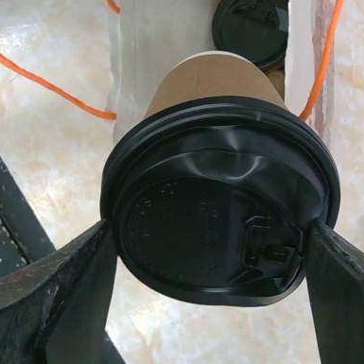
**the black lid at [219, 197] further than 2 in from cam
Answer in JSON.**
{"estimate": true}

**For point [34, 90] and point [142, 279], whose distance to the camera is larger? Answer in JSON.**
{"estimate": "point [34, 90]"}

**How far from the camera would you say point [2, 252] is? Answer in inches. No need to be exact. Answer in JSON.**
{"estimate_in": 19}

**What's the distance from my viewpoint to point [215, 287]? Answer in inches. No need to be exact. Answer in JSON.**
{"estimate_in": 6}

